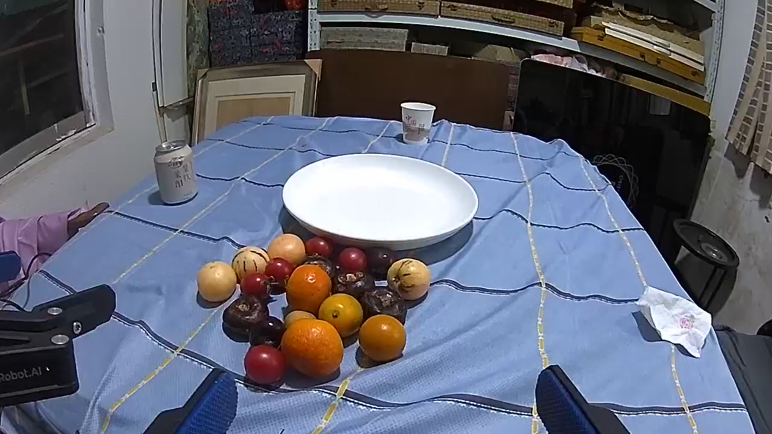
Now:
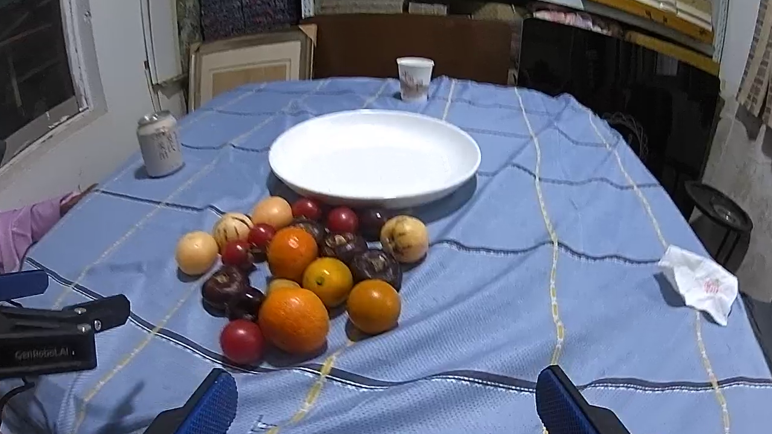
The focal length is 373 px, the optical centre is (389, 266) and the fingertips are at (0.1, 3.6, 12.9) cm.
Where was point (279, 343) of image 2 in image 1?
[299, 367]
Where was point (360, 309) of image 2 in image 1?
[370, 340]
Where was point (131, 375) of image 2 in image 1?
[156, 389]
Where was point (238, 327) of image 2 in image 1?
[261, 351]
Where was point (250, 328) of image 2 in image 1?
[273, 353]
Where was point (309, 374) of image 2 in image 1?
[326, 395]
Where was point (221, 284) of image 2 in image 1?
[242, 312]
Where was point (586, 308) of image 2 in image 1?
[570, 342]
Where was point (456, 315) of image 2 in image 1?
[454, 347]
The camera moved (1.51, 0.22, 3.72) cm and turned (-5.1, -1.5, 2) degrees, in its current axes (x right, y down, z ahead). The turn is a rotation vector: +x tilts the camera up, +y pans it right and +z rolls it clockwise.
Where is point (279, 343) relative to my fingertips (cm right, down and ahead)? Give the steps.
In image 1: (299, 367)
Lens distortion: small
With the camera's turn undone = (299, 367) rotated by (5.1, 1.5, -2) degrees = (314, 334)
Disparity in x = 314 - 279 = 35 px
Pixels from centre = 314 - 389 = -75 px
Depth = (focal length * move right - pixels from centre * move ahead) / disparity = (373 * 1.51 - (-75) * 3.72) / 35 = (563.23 - (-279)) / 35 = 842.23 / 35 = 24.1 cm
Right of the camera ≈ -7.4 cm
Down from the camera ≈ 5.3 cm
Offset = (right, down, depth) - fingertips = (-7.4, 5.3, 24.1) - (0.1, 3.6, 12.9) = (-7.5, 1.7, 11.2) cm
Is that point where the fingertips would close? no
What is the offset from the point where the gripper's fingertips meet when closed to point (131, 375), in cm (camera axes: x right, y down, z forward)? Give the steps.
In image 1: (156, 389)
Lens distortion: too large to triangulate
Estimated depth ≈ 22.0 cm
Right of the camera ≈ -19.2 cm
Down from the camera ≈ 8.1 cm
Offset = (right, down, depth) - fingertips = (-19.2, 8.1, 22.0) - (0.1, 3.6, 12.9) = (-19.3, 4.5, 9.1) cm
Is that point where the fingertips would close? no
